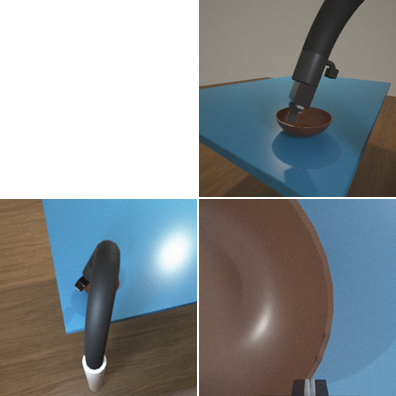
Measured from the camera, point [279, 293] is 17 cm away.
Relative to the camera, point [378, 320] is deeper than the bowl at [210, 293] by 3 cm.
Relative to the camera, point [305, 299] sits at a depth of 15 cm.
